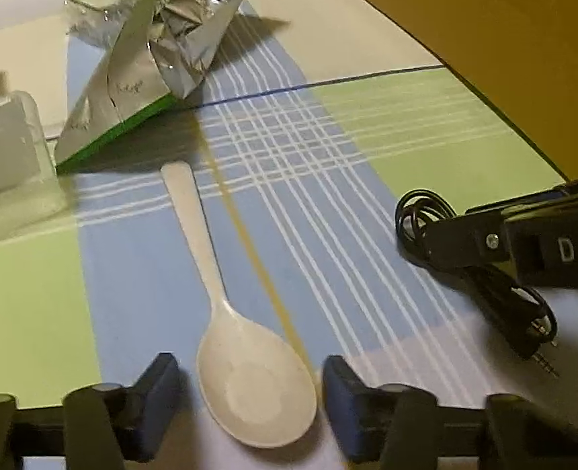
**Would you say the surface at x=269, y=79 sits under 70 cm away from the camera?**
yes

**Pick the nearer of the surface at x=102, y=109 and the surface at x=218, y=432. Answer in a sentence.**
For the surface at x=102, y=109 versus the surface at x=218, y=432, closer to the camera is the surface at x=218, y=432.

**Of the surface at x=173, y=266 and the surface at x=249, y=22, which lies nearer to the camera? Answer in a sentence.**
Of the two, the surface at x=173, y=266 and the surface at x=249, y=22, the one nearest the camera is the surface at x=173, y=266.

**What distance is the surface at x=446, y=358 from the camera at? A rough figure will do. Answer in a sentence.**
The range from the camera to the surface at x=446, y=358 is 18 cm.

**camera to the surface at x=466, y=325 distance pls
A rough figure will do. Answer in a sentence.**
In camera coordinates, the surface at x=466, y=325 has a depth of 19 cm.

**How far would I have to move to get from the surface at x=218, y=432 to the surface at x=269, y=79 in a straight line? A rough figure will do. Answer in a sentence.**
The real-world distance between the surface at x=218, y=432 and the surface at x=269, y=79 is approximately 22 cm.

